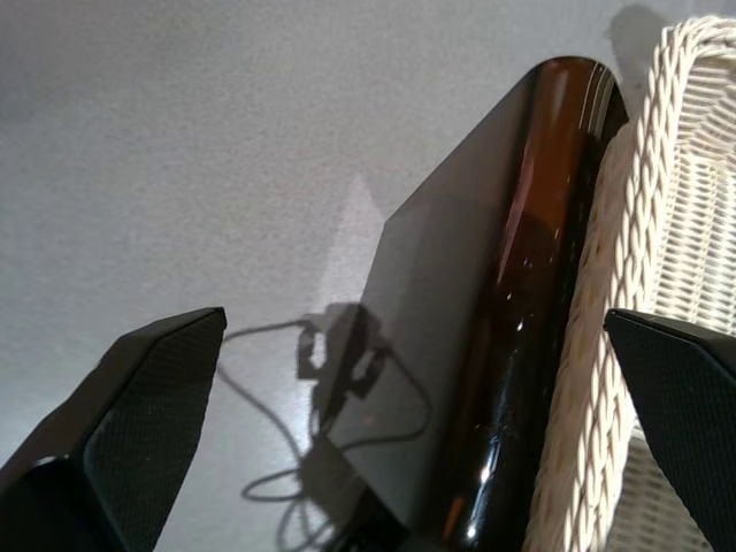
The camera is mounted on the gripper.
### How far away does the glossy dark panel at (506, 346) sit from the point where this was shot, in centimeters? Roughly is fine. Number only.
22

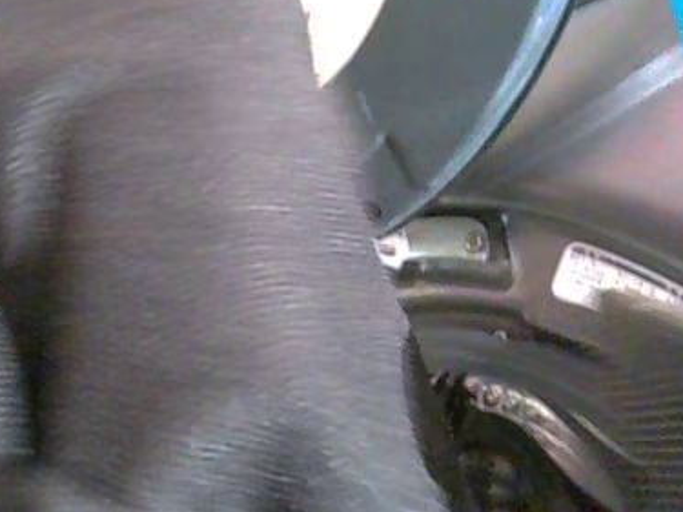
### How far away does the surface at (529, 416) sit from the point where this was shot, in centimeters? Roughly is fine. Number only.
33

